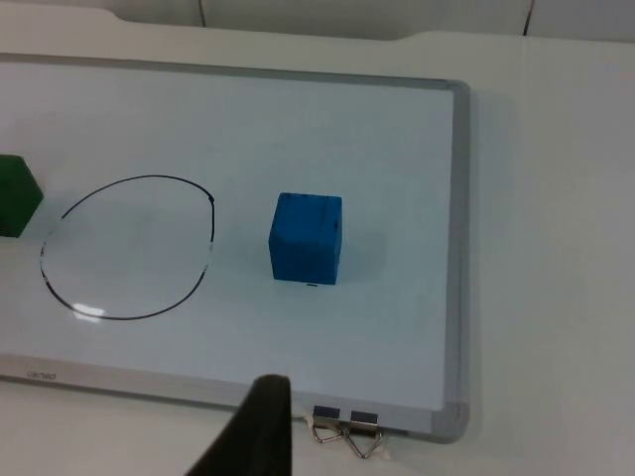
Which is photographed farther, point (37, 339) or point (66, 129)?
point (66, 129)

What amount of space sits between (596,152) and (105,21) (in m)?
0.590

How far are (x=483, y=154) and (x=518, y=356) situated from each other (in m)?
0.218

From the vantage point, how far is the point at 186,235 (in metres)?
0.511

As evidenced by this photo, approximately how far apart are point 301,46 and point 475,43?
0.655 feet

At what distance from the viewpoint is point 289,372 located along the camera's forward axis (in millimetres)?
422

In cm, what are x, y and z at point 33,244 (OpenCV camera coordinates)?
(-23.7, -0.9, 51.2)

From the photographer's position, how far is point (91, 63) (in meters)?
0.685

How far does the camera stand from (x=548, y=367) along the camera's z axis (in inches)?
16.65

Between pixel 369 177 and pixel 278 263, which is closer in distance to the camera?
pixel 278 263

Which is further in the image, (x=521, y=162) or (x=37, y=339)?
(x=521, y=162)

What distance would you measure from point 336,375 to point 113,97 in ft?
1.333

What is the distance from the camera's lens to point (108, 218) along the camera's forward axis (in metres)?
0.527

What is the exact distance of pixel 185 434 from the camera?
1.316 feet

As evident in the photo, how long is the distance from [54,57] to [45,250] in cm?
30.1

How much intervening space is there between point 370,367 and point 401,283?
8.0cm

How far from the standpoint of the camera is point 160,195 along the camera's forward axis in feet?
1.782

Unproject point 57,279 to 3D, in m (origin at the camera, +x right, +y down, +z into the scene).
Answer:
(-0.206, 0.019, 0.486)

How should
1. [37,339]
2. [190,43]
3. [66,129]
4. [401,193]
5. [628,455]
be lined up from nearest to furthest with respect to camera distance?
1. [628,455]
2. [37,339]
3. [401,193]
4. [66,129]
5. [190,43]

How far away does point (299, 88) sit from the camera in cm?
64.0

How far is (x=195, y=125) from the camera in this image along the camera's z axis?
1.993 ft

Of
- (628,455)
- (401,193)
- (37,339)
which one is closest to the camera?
(628,455)

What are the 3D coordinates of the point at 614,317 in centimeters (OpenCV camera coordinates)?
(21.8, 4.6, 44.7)
